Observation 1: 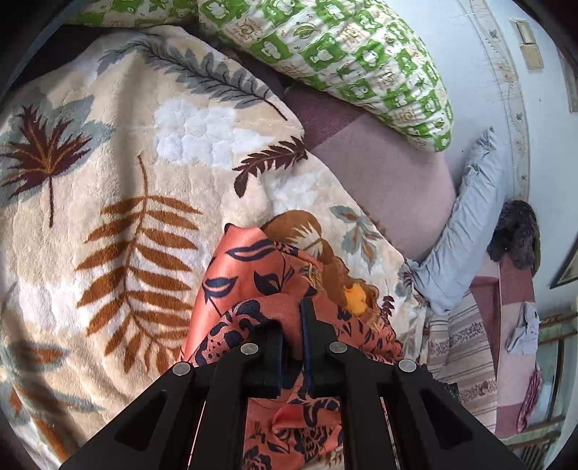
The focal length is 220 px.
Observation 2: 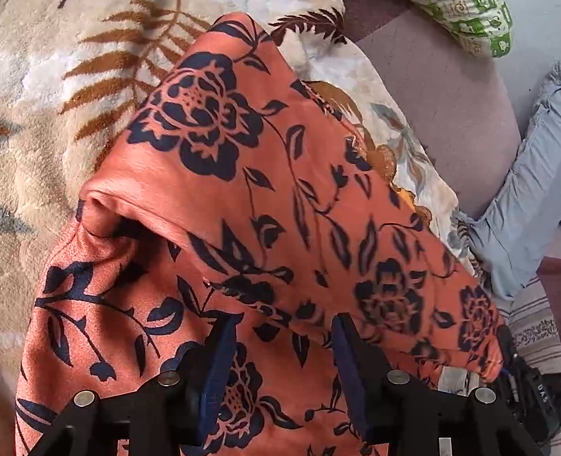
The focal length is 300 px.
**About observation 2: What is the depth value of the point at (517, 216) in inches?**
18.0 inches from the camera.

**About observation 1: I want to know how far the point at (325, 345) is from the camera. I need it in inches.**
3.2 inches or so.

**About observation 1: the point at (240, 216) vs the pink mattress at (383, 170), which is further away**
Probably the pink mattress at (383, 170).

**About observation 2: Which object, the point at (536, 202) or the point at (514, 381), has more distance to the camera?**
The point at (536, 202) is further away.

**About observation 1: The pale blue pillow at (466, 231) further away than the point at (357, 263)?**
yes

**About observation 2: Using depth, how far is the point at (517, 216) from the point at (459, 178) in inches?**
I'd say 6.0 inches.

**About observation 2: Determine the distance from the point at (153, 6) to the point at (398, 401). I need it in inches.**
Approximately 9.6 inches.

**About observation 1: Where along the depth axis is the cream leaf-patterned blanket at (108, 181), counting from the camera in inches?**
4.8 inches.

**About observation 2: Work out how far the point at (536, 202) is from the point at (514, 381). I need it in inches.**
They're about 16.8 inches apart.

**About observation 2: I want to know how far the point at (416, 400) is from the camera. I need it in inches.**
Its depth is about 2.5 inches.

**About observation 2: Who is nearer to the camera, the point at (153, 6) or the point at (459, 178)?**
Pretty sure it's the point at (153, 6).

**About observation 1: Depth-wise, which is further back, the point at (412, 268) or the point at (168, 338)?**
The point at (412, 268) is further away.

